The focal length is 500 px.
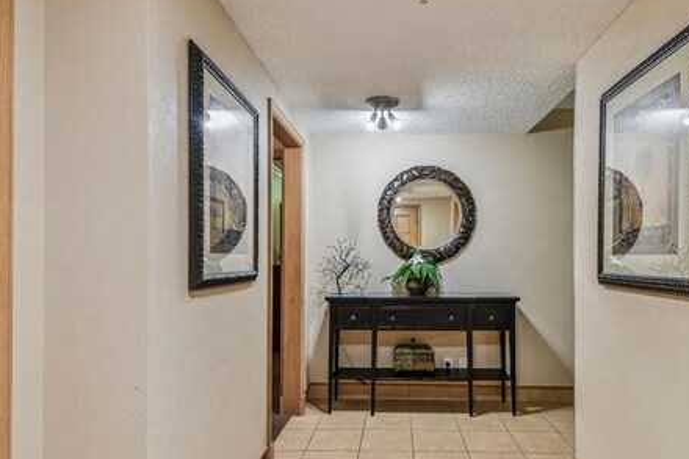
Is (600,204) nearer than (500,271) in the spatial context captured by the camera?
Yes

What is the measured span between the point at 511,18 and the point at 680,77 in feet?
2.51

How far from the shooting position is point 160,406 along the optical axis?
154 centimetres

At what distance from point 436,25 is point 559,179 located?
2.30 m

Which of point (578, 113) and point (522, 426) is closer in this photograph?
point (578, 113)

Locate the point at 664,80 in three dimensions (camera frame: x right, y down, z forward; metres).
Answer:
(1.10, -0.51, 1.63)

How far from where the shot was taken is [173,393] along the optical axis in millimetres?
1629

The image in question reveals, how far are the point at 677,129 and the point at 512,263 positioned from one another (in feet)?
8.29

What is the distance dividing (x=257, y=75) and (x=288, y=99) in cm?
65

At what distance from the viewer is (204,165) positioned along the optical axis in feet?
6.03

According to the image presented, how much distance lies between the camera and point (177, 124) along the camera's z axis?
167 cm

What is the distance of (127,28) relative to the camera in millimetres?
1489

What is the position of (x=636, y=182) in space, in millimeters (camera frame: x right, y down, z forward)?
(1130, -182, 1835)

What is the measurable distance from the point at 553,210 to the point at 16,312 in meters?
3.66

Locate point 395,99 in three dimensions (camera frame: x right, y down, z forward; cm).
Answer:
(33, -82, 315)

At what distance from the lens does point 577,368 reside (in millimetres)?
2474

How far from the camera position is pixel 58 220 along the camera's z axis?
1490 millimetres

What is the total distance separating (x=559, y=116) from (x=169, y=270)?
3441mm

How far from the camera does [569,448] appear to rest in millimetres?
2892

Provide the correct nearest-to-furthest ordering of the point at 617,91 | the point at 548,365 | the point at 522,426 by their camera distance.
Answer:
the point at 617,91 < the point at 522,426 < the point at 548,365

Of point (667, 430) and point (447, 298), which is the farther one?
point (447, 298)

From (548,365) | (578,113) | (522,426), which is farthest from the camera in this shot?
(548,365)

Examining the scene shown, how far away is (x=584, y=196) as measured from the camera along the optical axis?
7.96 ft
